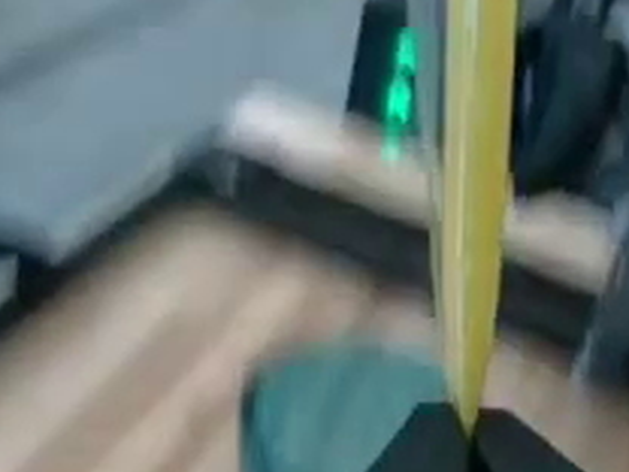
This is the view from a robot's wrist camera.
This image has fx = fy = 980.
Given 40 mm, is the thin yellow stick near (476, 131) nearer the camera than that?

no

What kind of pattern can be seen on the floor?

The floor has lighter and darker brown bands, like wood planks.

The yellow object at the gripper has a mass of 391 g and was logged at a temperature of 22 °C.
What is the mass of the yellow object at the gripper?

391 g

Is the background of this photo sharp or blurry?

The background is very blurry.

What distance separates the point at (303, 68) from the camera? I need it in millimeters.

3194

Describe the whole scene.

A long yellow object stands upright in front of the camera, with its lower end at a black gripper. Behind it are a blurry wood-toned floor, a teal object, a pale ledge with dark items on it, and a bright green glow. A large grey surface fills the upper left.

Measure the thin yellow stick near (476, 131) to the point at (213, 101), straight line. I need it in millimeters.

2869

